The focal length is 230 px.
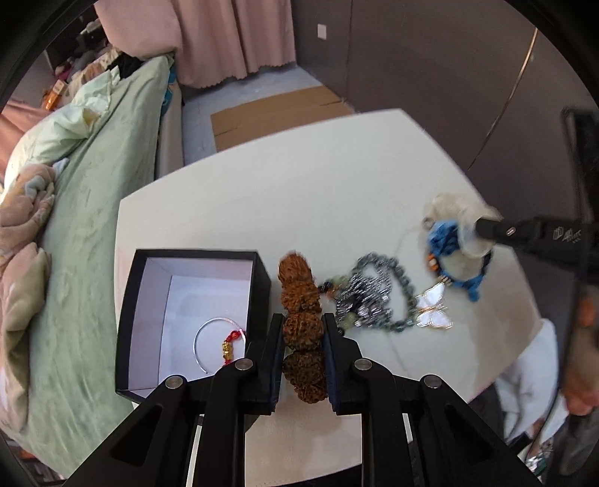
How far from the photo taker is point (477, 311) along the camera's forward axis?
0.17m

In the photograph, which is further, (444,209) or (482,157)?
(482,157)

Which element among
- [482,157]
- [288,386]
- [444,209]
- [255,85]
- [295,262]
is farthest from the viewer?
[255,85]

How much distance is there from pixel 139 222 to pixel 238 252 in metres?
0.18

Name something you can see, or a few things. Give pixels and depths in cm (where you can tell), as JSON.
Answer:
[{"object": "green cover", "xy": [85, 180]}, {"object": "red cord bracelet", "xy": [228, 341]}, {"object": "blue braided bracelet", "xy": [445, 239]}, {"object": "black bar", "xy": [524, 239]}, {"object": "white butterfly pendant", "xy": [432, 305], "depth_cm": 17.4}, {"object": "silver bangle", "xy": [210, 337]}]

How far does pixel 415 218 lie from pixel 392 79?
2.496ft

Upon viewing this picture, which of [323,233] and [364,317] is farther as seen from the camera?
[323,233]

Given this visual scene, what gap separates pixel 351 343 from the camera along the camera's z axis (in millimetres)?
93

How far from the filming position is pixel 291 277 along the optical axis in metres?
0.13

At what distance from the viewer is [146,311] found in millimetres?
155

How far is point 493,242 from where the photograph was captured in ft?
0.46

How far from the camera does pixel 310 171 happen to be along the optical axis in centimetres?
23.8

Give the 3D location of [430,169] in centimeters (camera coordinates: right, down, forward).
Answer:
(15.6, -10.9, 23.1)

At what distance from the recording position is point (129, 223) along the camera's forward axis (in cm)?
23.0

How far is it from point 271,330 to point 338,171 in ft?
0.63

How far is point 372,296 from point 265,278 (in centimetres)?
8.8

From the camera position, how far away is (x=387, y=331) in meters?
0.17

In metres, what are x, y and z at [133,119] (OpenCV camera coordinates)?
(-0.414, -0.347, 0.374)
